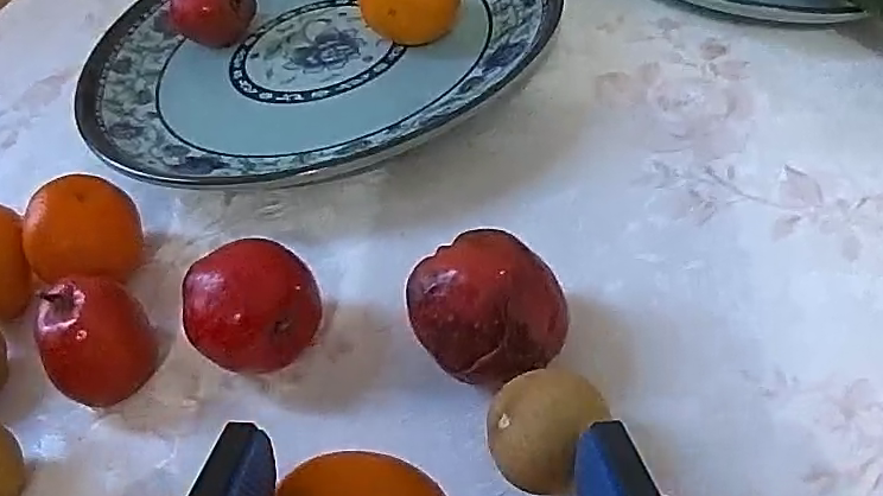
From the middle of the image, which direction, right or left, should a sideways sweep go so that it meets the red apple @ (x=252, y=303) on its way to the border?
left

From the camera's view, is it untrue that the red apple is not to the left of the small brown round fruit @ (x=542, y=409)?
yes

